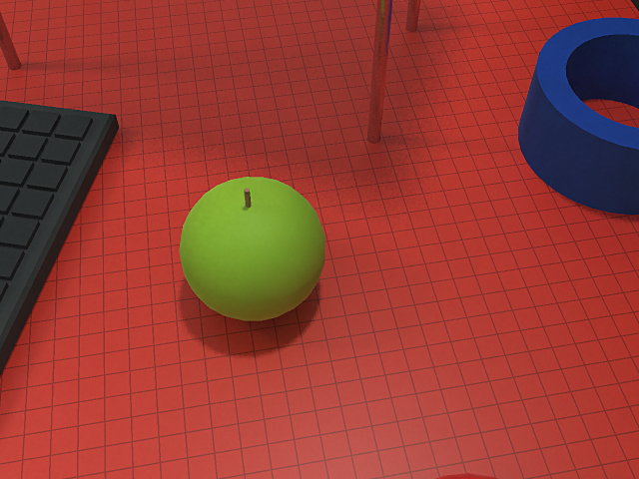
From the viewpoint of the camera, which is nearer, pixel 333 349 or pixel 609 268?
pixel 333 349

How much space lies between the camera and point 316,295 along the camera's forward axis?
372 mm

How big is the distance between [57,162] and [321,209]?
14.4 centimetres

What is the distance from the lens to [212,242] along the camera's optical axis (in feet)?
1.05

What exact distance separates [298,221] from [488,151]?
15.5 centimetres

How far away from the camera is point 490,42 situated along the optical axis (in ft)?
1.62

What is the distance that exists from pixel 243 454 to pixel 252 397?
0.03 metres

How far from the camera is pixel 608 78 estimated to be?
44.6 centimetres

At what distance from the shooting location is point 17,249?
0.37 m

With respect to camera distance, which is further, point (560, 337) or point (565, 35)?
point (565, 35)

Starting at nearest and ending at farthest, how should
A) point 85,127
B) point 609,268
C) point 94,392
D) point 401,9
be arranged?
point 94,392
point 609,268
point 85,127
point 401,9

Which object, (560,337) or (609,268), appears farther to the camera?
(609,268)

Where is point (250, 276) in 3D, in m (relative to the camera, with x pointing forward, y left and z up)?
(0.319, 0.029, -0.016)

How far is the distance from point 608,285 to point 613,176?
57 millimetres

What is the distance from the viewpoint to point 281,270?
32.2 cm

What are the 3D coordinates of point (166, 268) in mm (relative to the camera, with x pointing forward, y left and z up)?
(381, 78, -15)

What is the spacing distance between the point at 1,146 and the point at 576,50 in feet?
1.05

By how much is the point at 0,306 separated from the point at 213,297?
0.10 metres

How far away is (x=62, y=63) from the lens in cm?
47.9

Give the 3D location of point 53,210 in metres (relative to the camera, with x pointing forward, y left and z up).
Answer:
(0.387, 0.137, 0.015)

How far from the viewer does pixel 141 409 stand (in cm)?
33.5

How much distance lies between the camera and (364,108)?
454 mm

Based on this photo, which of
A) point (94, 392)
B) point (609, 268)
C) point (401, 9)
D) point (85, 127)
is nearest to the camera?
point (94, 392)
